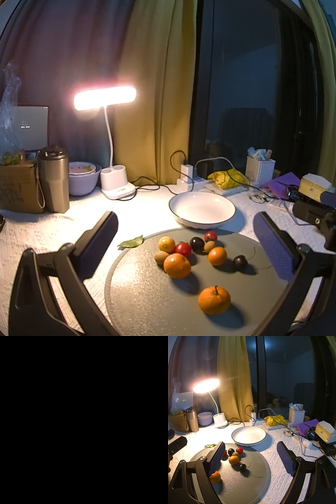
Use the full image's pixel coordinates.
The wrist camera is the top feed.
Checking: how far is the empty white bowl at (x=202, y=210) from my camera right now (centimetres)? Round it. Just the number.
44
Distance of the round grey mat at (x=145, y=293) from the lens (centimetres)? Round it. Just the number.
19
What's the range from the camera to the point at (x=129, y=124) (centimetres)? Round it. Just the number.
51
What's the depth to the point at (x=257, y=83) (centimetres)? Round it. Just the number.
72
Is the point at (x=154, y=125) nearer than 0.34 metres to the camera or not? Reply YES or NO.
NO
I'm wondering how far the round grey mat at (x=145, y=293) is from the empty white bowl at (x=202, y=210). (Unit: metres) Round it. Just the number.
0.29
